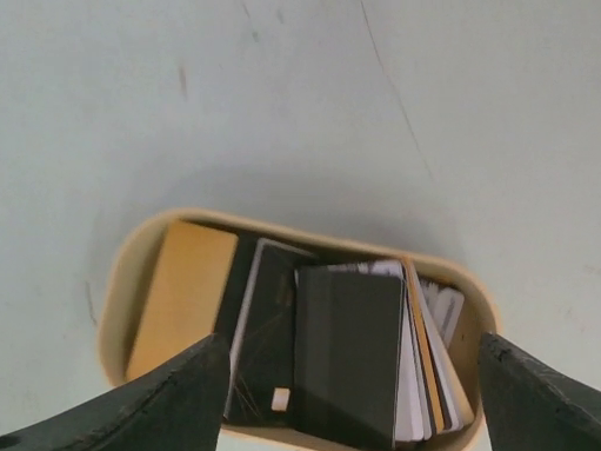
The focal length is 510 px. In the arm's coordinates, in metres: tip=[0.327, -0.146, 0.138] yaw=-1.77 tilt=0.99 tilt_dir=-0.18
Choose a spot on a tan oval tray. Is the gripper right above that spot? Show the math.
Tan oval tray: pixel (447, 448)
Spot straight below the gripper: (359, 342)
Offset right in the image ≈ 0.042 m
Offset up in the image ≈ -0.052 m
Image right, in the arm's axes = (cos(yaw), sin(yaw)) = (cos(-1.77), sin(-1.77)) = (-0.198, -0.980)
Image up, in the arm's axes = (-sin(yaw), cos(yaw)) = (0.980, -0.198)
Move = offset right · image right + offset up · image up = 0.042 · (-0.198, -0.980) + (-0.052) · (0.980, -0.198) = (-0.059, -0.031) m
New position = tip + move = (0.327, -0.146) + (-0.059, -0.031) = (0.268, -0.177) m
Length of the move = √((-0.059)² + (-0.031)²) = 0.067 m
Lined up (within 0.02 m)? 0.067 ≥ 0.02, so no
